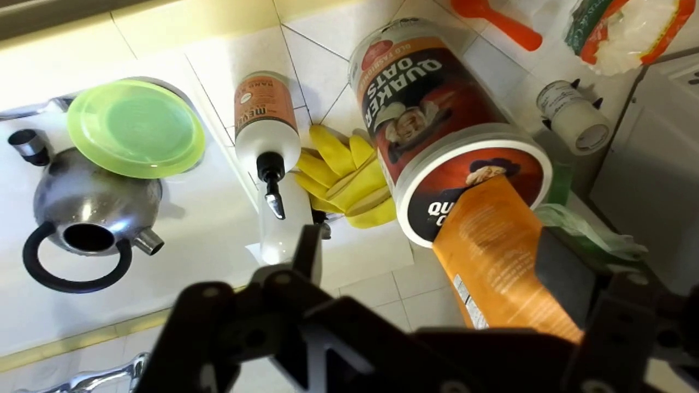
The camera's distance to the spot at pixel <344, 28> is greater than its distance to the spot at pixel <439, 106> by 11.3 cm.
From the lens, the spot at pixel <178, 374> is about 8.0 cm away.
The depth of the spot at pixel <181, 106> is 60.4 cm.
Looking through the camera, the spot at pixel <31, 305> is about 82.3 cm away.
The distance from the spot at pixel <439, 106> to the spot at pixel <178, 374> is 30.4 cm.
